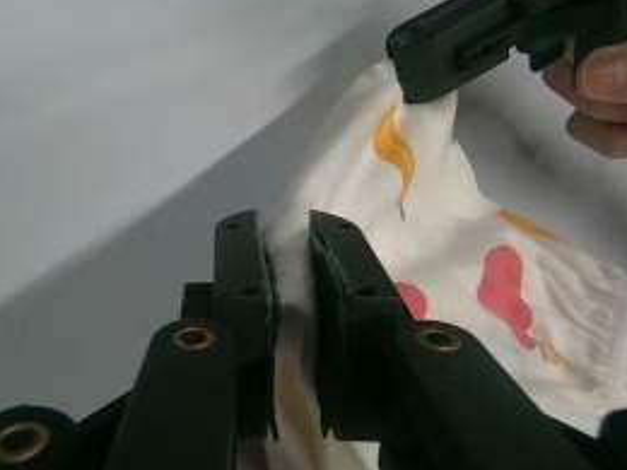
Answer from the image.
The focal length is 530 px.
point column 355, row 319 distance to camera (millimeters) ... 76
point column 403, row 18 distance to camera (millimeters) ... 284
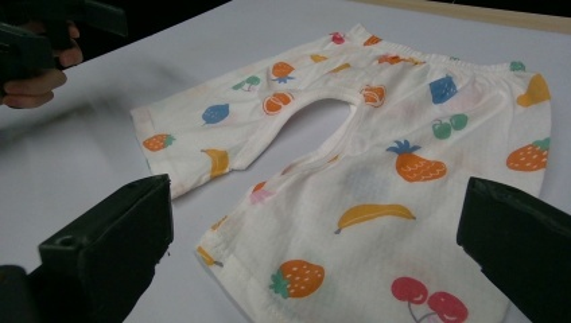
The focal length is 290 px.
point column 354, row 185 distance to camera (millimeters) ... 193
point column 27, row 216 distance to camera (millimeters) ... 240
